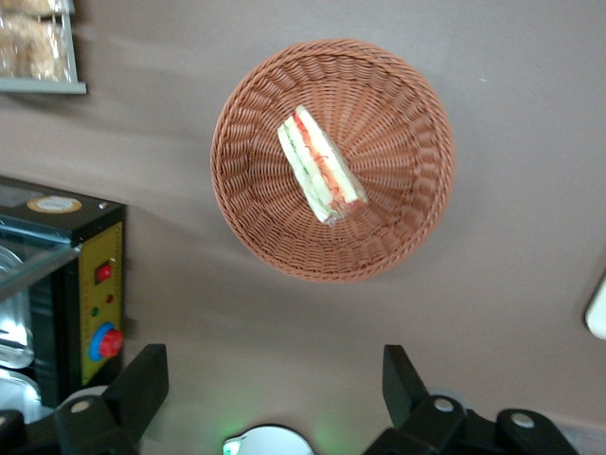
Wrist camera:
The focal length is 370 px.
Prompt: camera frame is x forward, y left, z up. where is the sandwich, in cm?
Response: [39.9, -1.6, 6.5]

